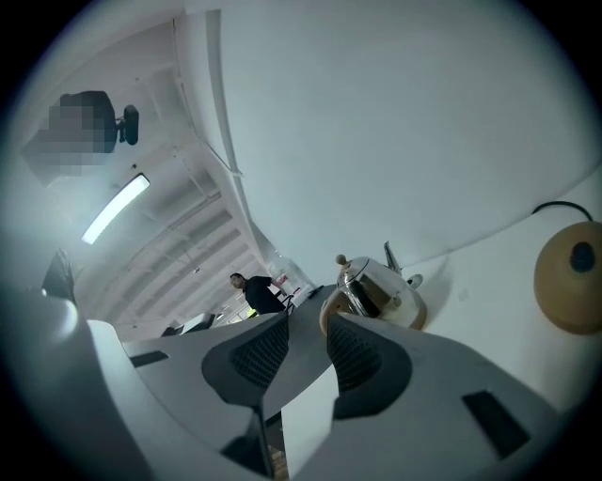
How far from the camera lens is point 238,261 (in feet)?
17.572

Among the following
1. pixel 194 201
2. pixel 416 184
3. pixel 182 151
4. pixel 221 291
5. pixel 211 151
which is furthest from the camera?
pixel 221 291

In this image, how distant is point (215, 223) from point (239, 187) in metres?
2.877

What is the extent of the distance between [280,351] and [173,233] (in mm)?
4292

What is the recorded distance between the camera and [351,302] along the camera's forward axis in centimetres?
26.4

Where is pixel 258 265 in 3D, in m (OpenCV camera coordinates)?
(-1.866, 1.042, 5.982)

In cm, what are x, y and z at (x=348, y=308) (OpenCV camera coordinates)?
(9.8, 13.9, 26.8)

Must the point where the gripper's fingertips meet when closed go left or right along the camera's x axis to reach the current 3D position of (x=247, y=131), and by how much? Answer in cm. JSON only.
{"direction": "left", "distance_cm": 30.7}

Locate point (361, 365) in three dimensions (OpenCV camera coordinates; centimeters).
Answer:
(3.3, 6.8, 5.9)

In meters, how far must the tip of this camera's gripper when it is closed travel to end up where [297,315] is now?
1.223

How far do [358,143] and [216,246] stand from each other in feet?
16.421

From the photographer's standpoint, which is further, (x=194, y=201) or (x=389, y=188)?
(x=194, y=201)

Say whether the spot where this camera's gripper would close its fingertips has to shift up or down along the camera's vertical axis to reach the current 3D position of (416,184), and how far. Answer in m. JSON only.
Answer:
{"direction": "up", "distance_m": 0.193}

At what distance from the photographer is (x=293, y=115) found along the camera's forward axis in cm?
40.7

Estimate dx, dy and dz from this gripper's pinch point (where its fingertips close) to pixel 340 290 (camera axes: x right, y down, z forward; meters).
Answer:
(0.088, 0.049, 0.172)

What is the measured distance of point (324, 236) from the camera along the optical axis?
0.784 metres

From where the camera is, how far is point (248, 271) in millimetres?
5787

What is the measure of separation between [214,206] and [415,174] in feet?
12.839

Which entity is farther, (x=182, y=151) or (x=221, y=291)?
(x=221, y=291)

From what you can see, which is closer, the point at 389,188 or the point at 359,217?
the point at 389,188

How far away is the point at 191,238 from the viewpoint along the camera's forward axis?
348.0cm

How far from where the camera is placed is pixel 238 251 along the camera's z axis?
16.817 ft

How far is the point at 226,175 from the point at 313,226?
149.4 cm

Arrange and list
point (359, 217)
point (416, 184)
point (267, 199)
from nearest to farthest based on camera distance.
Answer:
point (416, 184), point (359, 217), point (267, 199)

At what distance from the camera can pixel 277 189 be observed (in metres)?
0.877

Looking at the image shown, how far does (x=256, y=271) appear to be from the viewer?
5924mm

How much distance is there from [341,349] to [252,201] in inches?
63.45
